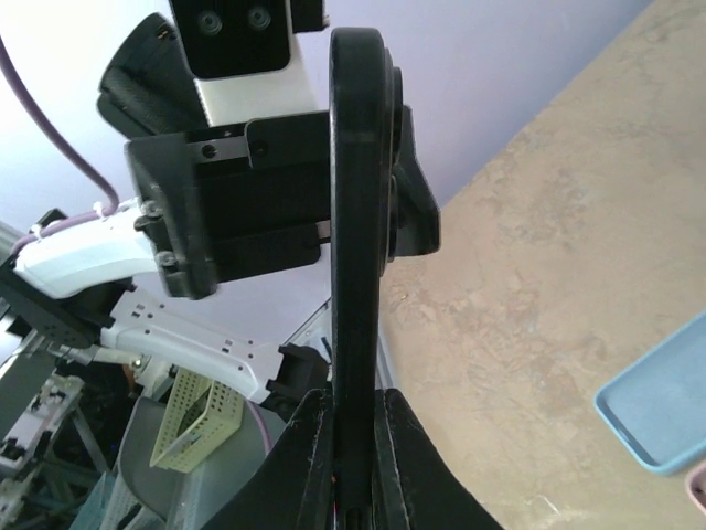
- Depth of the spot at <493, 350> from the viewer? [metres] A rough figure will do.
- The camera is 0.48 m from the spot at <493, 350>.
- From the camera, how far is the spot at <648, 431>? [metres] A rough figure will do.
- Around 0.32 m.
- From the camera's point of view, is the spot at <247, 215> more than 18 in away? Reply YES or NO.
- NO
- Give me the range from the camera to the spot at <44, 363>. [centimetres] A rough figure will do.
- 88 cm from the camera.
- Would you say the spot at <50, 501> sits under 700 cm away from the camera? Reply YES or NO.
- YES
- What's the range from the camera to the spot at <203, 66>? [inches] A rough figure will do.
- It's about 7 in away.
